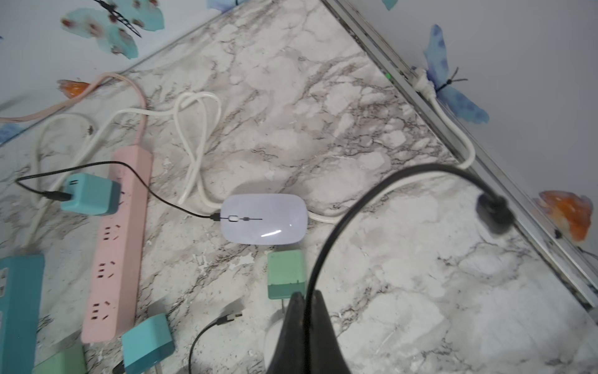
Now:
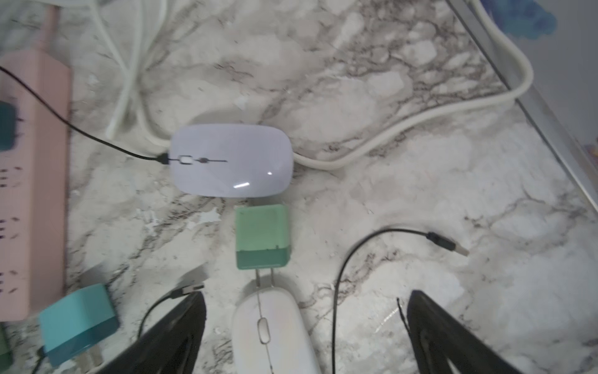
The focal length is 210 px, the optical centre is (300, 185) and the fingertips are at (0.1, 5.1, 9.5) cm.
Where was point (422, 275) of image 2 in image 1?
[409, 304]
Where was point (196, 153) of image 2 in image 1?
[241, 213]
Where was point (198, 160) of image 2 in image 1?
[242, 218]
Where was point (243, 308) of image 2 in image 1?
[270, 333]
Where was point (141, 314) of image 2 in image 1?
[192, 339]
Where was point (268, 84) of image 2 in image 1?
[288, 162]
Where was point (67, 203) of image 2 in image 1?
[142, 251]
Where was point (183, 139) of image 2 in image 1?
[232, 204]
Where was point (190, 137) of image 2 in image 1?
[237, 203]
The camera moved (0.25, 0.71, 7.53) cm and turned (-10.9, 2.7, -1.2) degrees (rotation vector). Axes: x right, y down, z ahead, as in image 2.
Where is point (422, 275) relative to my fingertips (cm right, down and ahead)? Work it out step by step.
Same point in image 1: (409, 304)
Lens distortion: small
Corrected for the turn = (409, 304) rotated by (10.9, -2.7, 1.2) degrees = (387, 256)
Disparity in x = 387 - 422 = -35 px
Pixels from centre = 387 - 300 = 87 px
Depth = (focal length * move right - pixels from centre * move ahead) / disparity = (210 * 0.25 - 87 * 7.53) / (-35) = (52.5 - 655.11) / (-35) = -602.61 / (-35) = 17.2 cm
Right of the camera ~ 10.0 cm
Down from the camera ~ 6.9 cm
Offset = (right, down, depth) - fingertips = (10.0, 6.9, 17.2) - (0.1, 5.1, 9.5) = (9.9, 1.8, 7.7) cm
Would the fingertips close on that exact spot? no
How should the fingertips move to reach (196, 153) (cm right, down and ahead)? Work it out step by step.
Same point in image 1: (241, 213)
Lens distortion: small
Corrected for the turn = (241, 213) rotated by (10.9, -2.7, 1.2) degrees = (230, 172)
Disparity in x = 230 - 196 = 34 px
Pixels from centre = 230 - 300 = -70 px
Depth = (focal length * move right - pixels from centre * move ahead) / disparity = (210 * 0.25 - (-70) * 7.53) / 34 = (52.5 - (-527.1)) / 34 = 579.6 / 34 = 17.0 cm
Right of the camera = (x - centre x) * depth / focal length = (196 - 300) * 17.0 / 210 = -8.4 cm
Down from the camera = (y - centre y) * depth / focal length = (153 - 185) * 17.0 / 210 = -2.6 cm
Offset = (right, down, depth) - fingertips = (-8.4, -2.6, 17.0) - (0.1, 5.1, 9.5) = (-8.5, -7.7, 7.5) cm
Would the fingertips close on that exact spot? no
